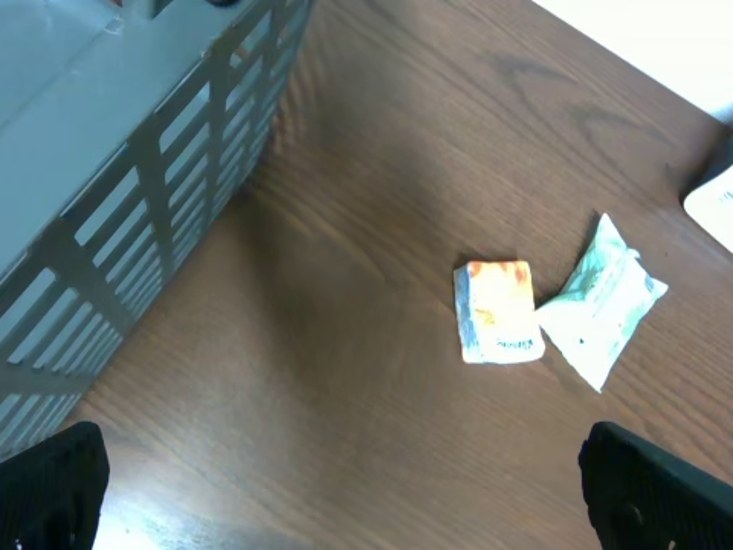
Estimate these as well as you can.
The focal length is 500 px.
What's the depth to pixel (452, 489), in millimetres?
About 354mm
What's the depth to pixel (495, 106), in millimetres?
About 461mm
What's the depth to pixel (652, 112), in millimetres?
About 513mm
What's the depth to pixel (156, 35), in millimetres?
About 89mm
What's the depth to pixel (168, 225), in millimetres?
About 223mm
